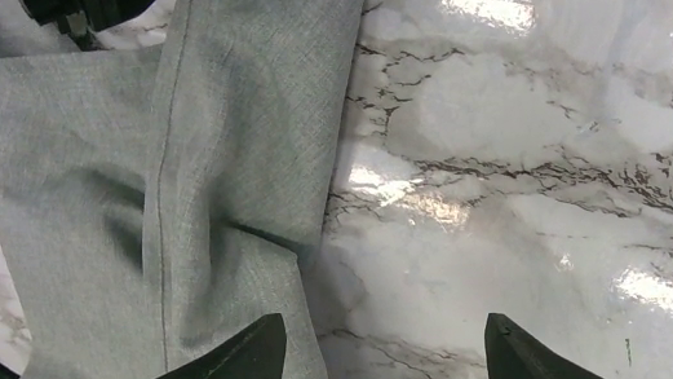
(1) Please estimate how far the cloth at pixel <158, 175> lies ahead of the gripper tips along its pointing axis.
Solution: 11.2 cm
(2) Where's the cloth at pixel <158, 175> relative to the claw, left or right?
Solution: left
